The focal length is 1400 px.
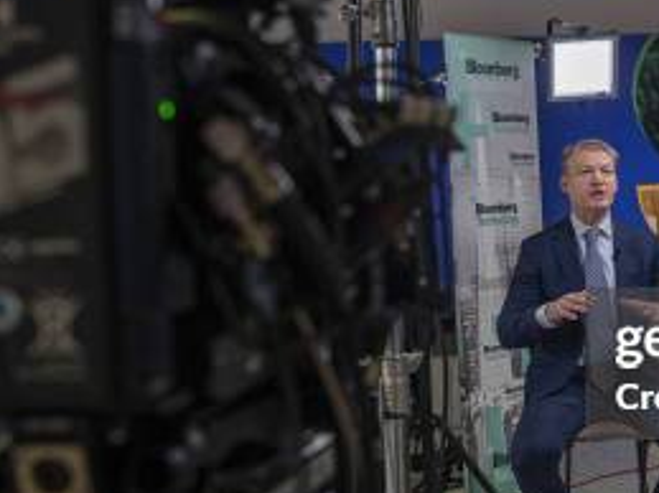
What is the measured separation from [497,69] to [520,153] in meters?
0.35

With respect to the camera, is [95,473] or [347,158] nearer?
[95,473]

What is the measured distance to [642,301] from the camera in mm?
4223

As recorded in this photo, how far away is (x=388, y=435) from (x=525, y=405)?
218 centimetres

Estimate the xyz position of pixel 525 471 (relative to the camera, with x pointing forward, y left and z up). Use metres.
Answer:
(4.63, -0.65, -0.75)

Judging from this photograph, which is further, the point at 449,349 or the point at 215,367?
the point at 449,349

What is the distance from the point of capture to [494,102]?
5246 mm

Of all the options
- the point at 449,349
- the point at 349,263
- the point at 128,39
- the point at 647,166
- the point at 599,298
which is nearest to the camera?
the point at 128,39

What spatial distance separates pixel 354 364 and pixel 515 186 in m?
4.14

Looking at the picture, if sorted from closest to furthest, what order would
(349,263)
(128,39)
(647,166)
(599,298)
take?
(128,39) < (349,263) < (599,298) < (647,166)

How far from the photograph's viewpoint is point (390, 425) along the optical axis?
2.75m

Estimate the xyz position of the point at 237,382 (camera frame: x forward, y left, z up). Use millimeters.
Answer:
(1119, 71, -107)

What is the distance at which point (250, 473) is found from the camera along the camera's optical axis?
1.15 metres

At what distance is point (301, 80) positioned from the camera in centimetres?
123

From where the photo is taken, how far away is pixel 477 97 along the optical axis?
5088 millimetres

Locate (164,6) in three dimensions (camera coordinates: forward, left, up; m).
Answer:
(1.13, 0.13, 0.19)

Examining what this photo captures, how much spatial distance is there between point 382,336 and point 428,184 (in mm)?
189

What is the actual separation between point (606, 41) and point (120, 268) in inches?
246

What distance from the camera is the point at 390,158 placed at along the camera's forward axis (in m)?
1.27

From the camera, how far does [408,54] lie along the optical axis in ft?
9.36

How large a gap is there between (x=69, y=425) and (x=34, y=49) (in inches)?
10.8

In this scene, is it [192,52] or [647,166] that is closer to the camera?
[192,52]

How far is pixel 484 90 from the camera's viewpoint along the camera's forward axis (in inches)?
203
